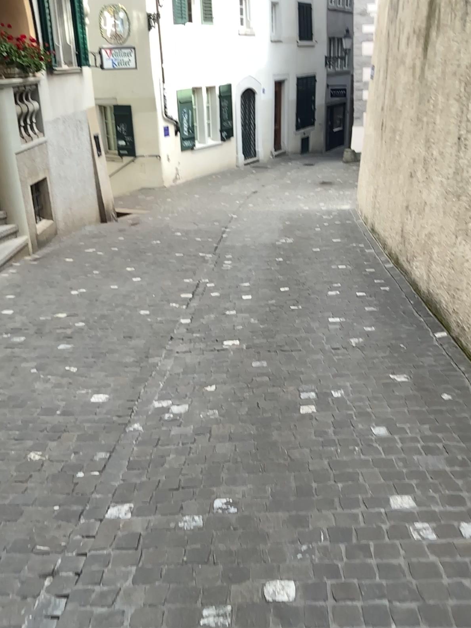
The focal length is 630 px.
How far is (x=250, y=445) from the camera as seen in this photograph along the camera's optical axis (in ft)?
10.4

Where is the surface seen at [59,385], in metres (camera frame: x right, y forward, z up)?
(-1.12, 4.06, -0.46)

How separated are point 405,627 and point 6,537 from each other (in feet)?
4.99

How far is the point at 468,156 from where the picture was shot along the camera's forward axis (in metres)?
4.19

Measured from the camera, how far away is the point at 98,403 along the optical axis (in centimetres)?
377

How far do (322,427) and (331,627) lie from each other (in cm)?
147

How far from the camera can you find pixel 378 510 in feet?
8.24

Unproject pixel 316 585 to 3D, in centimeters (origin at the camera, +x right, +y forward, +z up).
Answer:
(27, 210, -91)

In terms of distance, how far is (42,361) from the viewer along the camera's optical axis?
4.50 metres

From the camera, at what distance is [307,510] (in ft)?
8.35

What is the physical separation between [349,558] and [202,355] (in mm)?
2452

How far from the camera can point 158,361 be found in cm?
445

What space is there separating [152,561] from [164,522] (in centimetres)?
25

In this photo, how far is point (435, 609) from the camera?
6.43 feet

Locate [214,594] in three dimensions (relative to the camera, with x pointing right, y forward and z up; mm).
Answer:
(-68, 2091, -932)

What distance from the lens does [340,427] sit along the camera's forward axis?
331 centimetres
